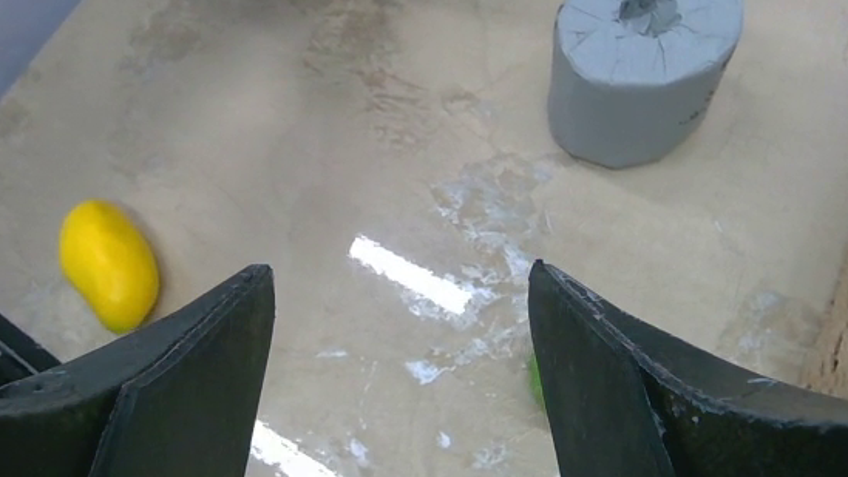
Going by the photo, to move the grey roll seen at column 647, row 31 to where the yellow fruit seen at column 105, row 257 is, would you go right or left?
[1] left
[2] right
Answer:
[1]
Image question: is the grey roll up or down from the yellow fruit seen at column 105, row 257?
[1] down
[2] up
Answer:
[2]
